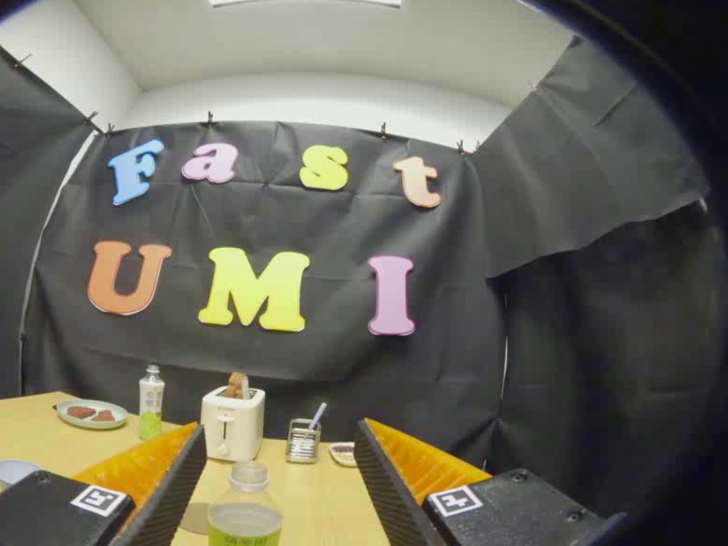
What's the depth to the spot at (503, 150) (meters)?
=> 0.971 meters
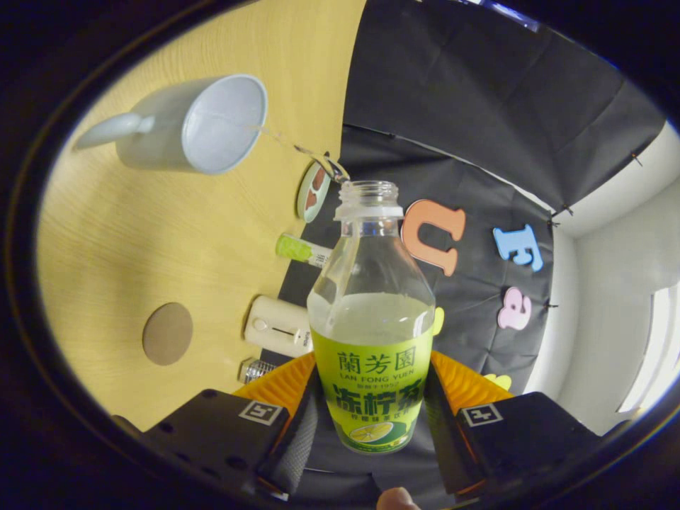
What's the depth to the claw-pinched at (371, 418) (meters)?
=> 0.088 meters
